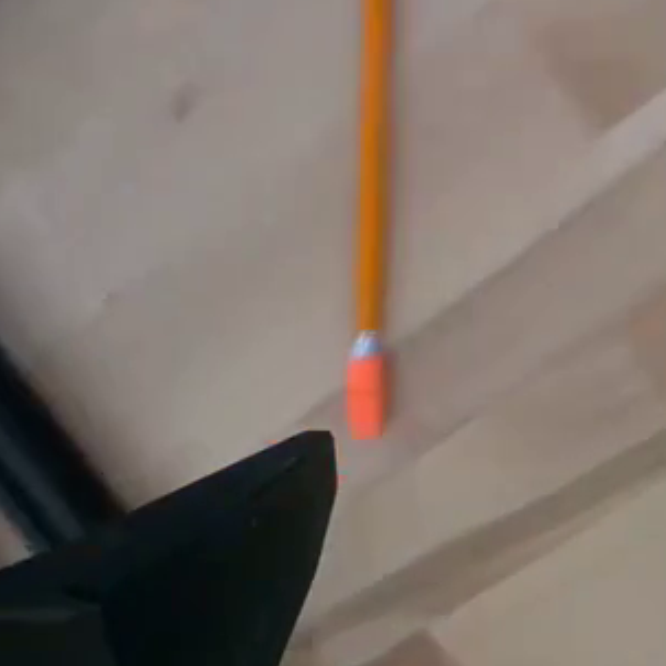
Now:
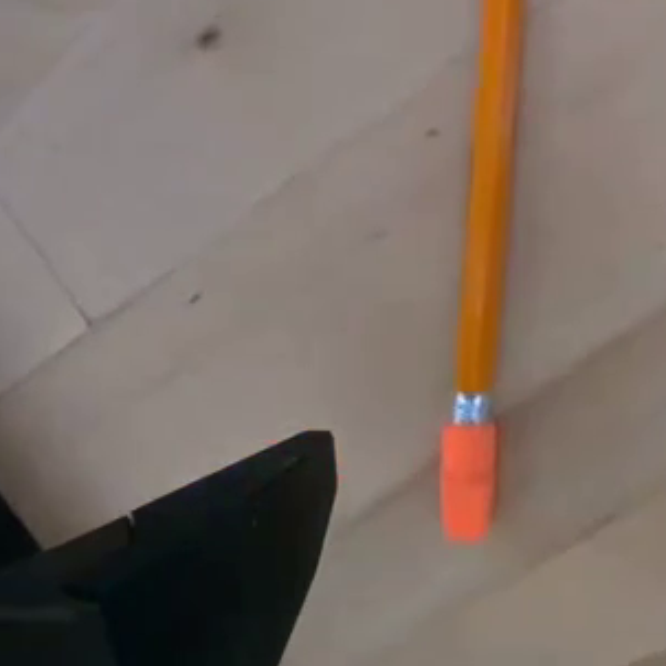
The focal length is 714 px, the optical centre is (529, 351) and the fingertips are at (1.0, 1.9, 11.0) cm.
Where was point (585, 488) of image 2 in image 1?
[448, 398]
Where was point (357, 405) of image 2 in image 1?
[291, 347]
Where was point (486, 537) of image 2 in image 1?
[381, 434]
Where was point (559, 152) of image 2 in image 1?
[419, 167]
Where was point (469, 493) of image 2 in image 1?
[367, 404]
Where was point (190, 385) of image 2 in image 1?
[176, 340]
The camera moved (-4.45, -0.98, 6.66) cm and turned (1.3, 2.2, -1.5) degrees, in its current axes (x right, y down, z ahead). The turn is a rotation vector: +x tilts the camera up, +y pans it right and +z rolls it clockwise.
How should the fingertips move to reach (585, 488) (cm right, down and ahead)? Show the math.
Match in image 1: (448, 398)
Lens distortion: small
Without the rotation = (448, 398) rotated by (-1.3, -2.2, 1.5) degrees = (419, 412)
Parallax in x = 419 - 585 = -166 px
Pixels from centre = 419 - 529 = -110 px
Depth = (focal length · move right - pixels from centre · move ahead) / parallax = (714 · (-4.45) - (-110) · 6.66) / (-166) = (-3177.3 - (-732.6)) / (-166) = -2444.7 / (-166) = 14.7 cm
Right of the camera = (x - centre x) · depth / focal length = (585 - 529) · 14.7 / 714 = 1.2 cm
Down from the camera = (y - centre y) · depth / focal length = (488 - 351) · 14.7 / 714 = 2.8 cm
From the fingertips = (right, down, depth) - fingertips = (1.2, 2.8, 14.7) - (1.0, 1.9, 11.0) = (0.2, 0.9, 3.7) cm
Between the fingers? no
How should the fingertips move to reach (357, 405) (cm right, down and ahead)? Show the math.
Match in image 1: (291, 347)
Lens distortion: small
Without the rotation = (291, 347) rotated by (-1.3, -2.2, 1.5) degrees = (260, 357)
Parallax in x = 260 - 357 = -97 px
Pixels from centre = 260 - 529 = -269 px
Depth = (focal length · move right - pixels from centre · move ahead) / parallax = (714 · (-4.45) - (-269) · 6.66) / (-97) = (-3177.3 - (-1791.54)) / (-97) = -1385.76 / (-97) = 14.3 cm
Right of the camera = (x - centre x) · depth / focal length = (357 - 529) · 14.3 / 714 = -3.4 cm
Down from the camera = (y - centre y) · depth / focal length = (405 - 351) · 14.3 / 714 = 1.1 cm
From the fingertips = (right, down, depth) - fingertips = (-3.4, 1.1, 14.3) - (1.0, 1.9, 11.0) = (-4.4, -0.8, 3.3) cm
Between the fingers? no
